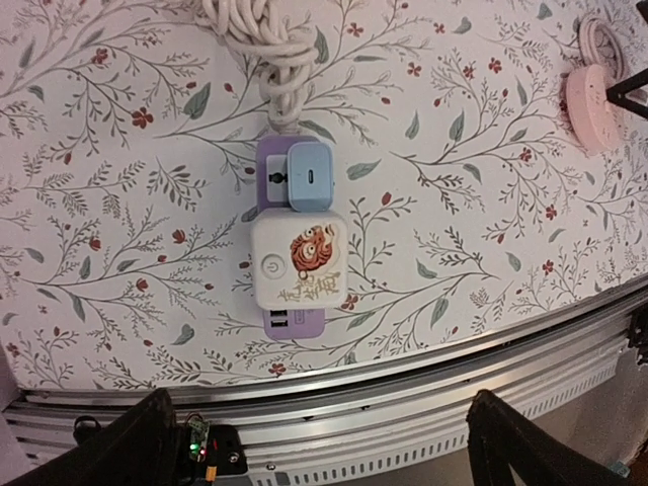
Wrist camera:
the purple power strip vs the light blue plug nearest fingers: the light blue plug
